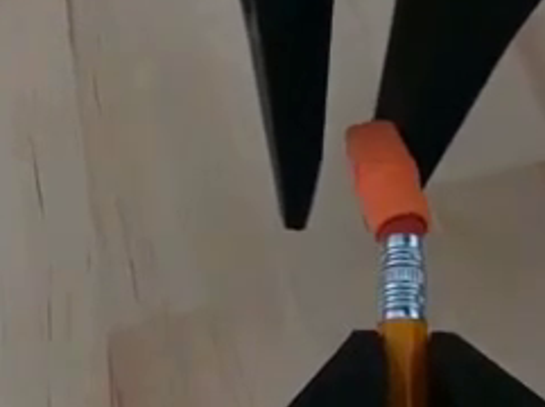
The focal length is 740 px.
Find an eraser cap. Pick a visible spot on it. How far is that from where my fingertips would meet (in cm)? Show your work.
Where the fingertips would meet: at (409, 377), depth ≈ 11.0 cm
Eraser cap: at (383, 182), depth ≈ 11.9 cm
Forward = object depth - fingertip depth = 11.9 - 11.0 = 0.9 cm
Right of the fingertips ≈ -0.3 cm
Down from the fingertips ≈ -3.0 cm
Total distance = sqrt(forward^2 + right^2 + down^2) = sqrt(0.9^2 + (-0.3)^2 + (-3.0)^2) = 3.1 cm
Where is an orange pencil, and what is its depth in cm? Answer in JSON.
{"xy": [399, 319], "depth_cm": 10.4}
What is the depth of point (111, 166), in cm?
20.9
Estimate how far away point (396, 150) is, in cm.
12.6
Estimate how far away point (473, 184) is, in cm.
20.5
